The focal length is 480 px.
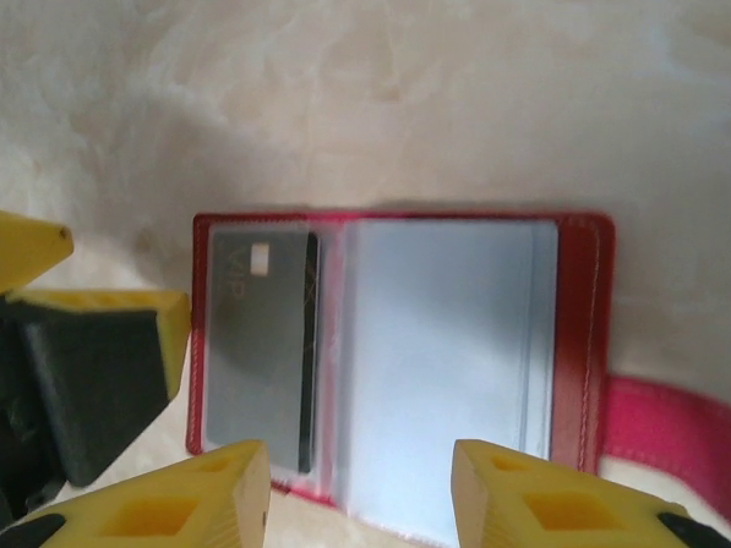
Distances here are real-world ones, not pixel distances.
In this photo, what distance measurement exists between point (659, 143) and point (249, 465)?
117 mm

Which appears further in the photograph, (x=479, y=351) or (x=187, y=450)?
(x=187, y=450)

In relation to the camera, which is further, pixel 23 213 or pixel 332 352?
pixel 23 213

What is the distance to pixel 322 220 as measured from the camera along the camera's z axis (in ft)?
0.568

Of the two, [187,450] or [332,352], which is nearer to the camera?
[332,352]

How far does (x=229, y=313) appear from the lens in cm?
19.1

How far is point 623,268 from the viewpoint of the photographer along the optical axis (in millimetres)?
122

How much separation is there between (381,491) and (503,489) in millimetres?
100

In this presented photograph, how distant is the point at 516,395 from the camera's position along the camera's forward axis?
0.136 metres

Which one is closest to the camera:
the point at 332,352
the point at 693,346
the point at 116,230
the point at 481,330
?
the point at 693,346

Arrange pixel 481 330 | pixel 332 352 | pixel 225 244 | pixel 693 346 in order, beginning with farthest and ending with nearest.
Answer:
pixel 225 244 → pixel 332 352 → pixel 481 330 → pixel 693 346

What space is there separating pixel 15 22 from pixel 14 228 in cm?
17.9

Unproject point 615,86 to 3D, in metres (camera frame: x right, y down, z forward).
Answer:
(0.063, -0.047, 0.122)

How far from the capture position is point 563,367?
128mm

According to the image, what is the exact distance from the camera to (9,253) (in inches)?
8.50

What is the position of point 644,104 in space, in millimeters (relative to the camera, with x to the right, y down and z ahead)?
(68, -42, 119)

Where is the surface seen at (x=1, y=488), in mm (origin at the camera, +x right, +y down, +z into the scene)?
(-98, 58, 125)

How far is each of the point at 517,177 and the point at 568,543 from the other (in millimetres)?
100

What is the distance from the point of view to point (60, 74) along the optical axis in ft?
0.903

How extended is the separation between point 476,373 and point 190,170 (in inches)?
5.96

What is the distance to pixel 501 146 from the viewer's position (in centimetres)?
13.8

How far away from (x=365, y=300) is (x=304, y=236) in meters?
0.032

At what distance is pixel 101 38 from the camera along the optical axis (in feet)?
0.823
